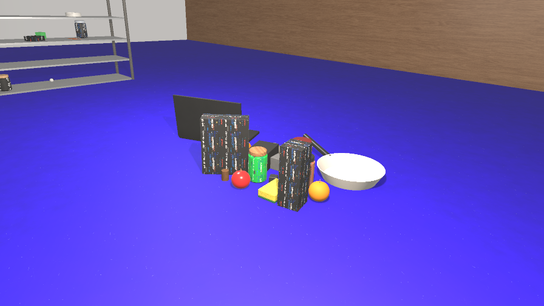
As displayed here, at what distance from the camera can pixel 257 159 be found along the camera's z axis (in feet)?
3.748

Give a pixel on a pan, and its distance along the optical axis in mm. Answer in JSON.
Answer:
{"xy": [348, 169], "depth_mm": 1301}

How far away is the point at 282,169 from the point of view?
1000mm

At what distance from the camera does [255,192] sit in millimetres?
1125

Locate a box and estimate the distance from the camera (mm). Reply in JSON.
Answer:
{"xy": [294, 174], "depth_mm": 985}

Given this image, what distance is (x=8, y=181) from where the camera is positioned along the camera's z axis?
1.127 m

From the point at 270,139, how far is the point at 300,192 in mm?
607

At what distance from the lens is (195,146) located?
147.2cm

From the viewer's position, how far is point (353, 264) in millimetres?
822

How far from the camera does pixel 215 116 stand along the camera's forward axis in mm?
1176

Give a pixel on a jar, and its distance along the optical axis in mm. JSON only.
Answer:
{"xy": [257, 164], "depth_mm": 1148}

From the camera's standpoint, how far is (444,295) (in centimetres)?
74.0

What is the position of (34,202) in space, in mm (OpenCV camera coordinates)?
(-700, 146, 1019)

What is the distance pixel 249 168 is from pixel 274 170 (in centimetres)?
14.0

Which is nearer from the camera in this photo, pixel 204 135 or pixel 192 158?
pixel 204 135

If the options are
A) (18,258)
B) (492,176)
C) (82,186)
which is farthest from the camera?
(492,176)

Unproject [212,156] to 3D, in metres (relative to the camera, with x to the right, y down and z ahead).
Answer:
(-0.208, 0.012, 1.204)

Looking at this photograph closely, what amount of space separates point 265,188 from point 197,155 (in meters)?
0.416

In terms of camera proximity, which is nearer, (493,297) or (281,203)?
(493,297)

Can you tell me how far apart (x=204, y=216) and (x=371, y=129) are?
108.9 centimetres
